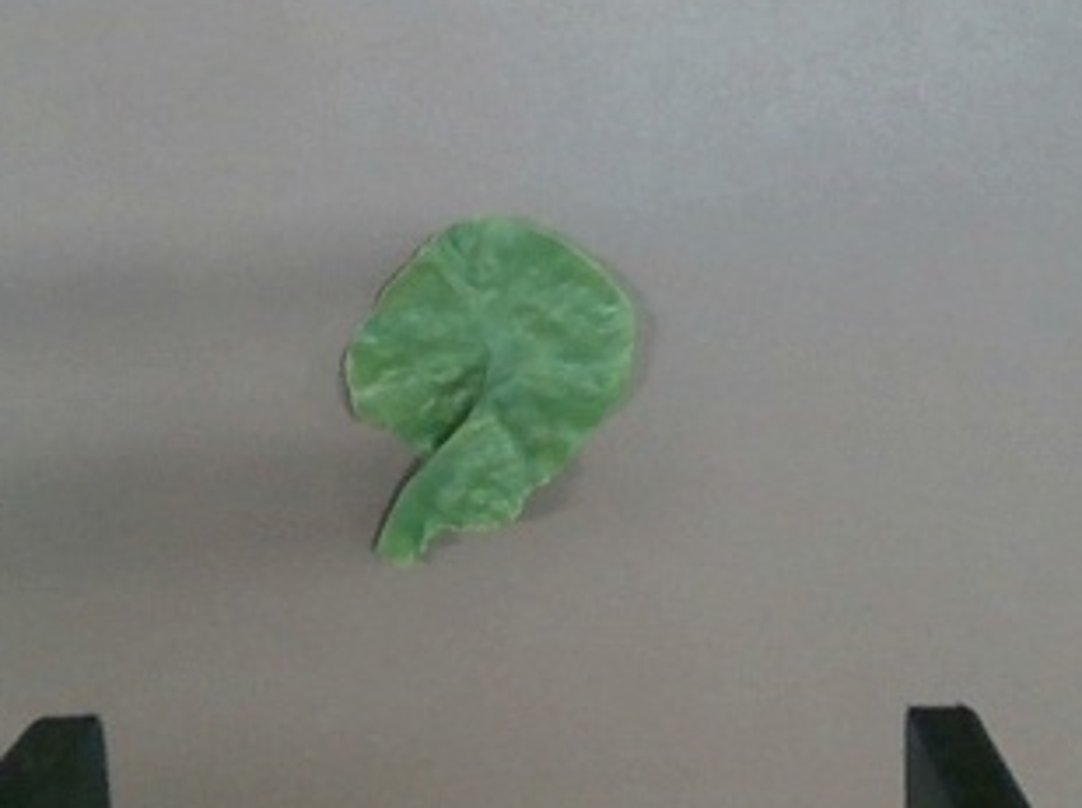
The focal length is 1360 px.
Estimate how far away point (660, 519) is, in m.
0.557
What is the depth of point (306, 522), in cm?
55.3
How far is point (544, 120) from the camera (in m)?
0.541
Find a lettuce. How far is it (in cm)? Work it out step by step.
Position in the image: (491, 372)
Opposite edges: (376, 302), (558, 472)
Apparent size = √((558 − 376)² + (472 − 302)²) = 249 px
Physical size ≈ 10.0 cm
Depth = focal length × physical size ÷ apparent size = 1360 × 10.0 ÷ 249 = 54.6 cm
